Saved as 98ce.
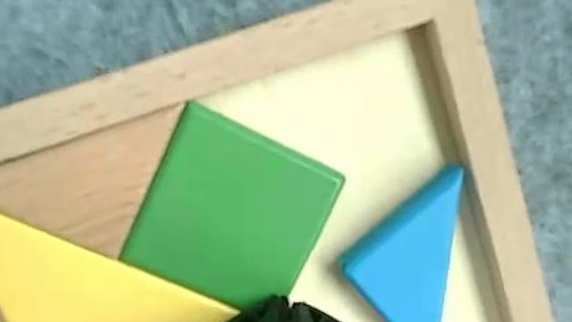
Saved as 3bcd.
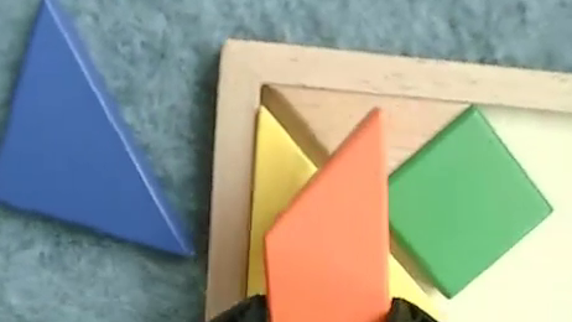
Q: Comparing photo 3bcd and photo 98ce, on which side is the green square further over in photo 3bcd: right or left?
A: right
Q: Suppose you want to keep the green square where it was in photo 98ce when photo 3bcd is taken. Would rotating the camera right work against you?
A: no
